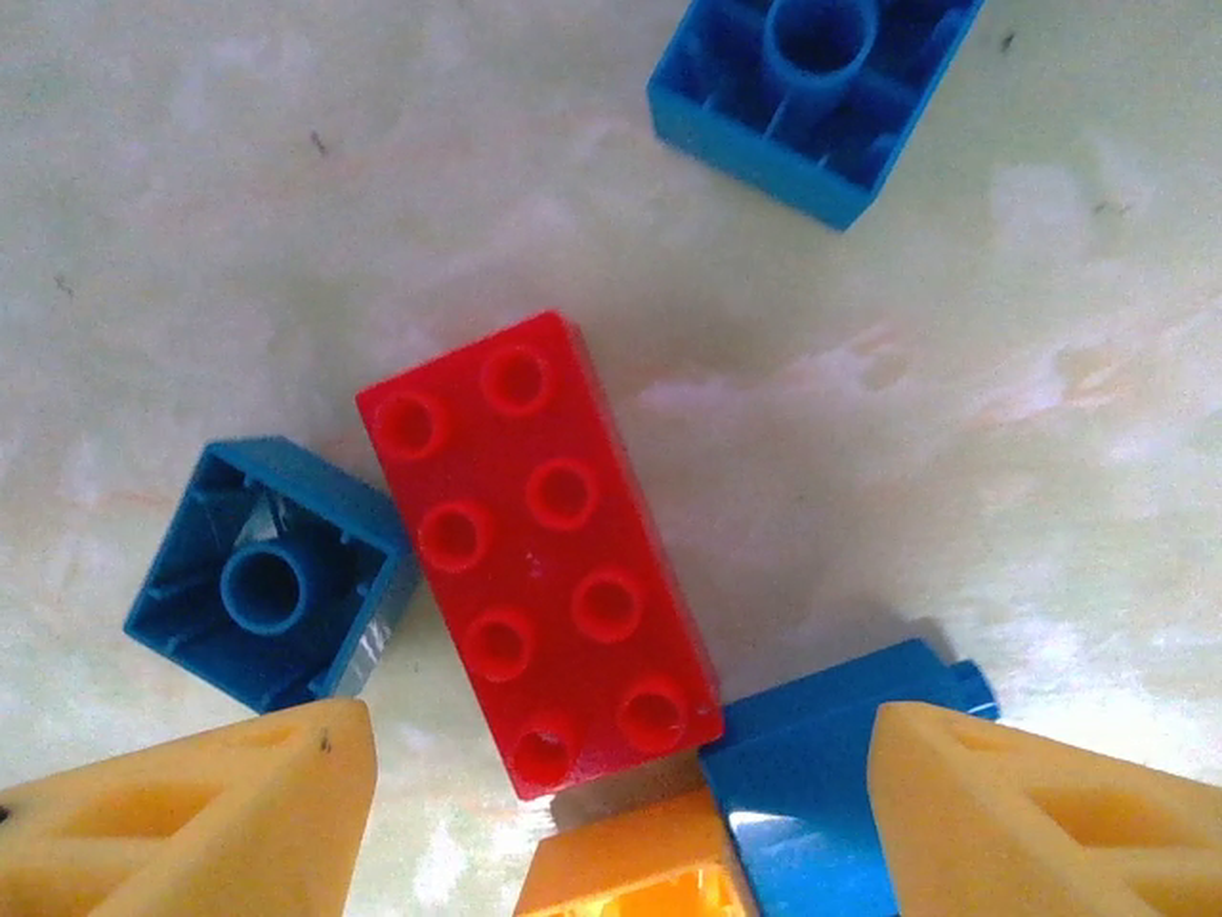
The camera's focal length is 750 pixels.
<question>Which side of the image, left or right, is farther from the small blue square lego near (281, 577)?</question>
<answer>right</answer>
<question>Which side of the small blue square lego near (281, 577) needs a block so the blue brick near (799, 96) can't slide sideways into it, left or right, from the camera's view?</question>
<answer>right</answer>
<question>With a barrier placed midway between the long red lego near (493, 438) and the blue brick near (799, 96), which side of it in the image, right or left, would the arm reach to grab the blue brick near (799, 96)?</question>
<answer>right</answer>
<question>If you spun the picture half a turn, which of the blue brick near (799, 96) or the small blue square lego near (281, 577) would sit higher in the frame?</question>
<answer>the small blue square lego</answer>
